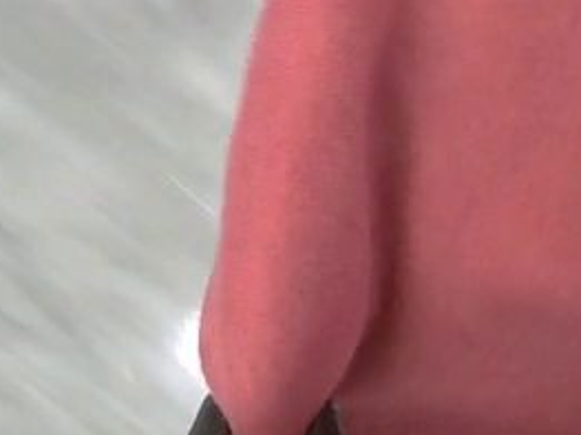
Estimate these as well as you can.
**Question:** Which is further into the scene, the point at (451, 45) or the point at (1, 76)?
**Answer:** The point at (1, 76) is further away.

**Question:** Which is further into the scene, the point at (102, 279) or the point at (414, 210)?
**Answer:** The point at (102, 279) is further away.

**Question:** Which is further into the scene, the point at (394, 51) or the point at (177, 263)?
**Answer:** The point at (177, 263) is further away.

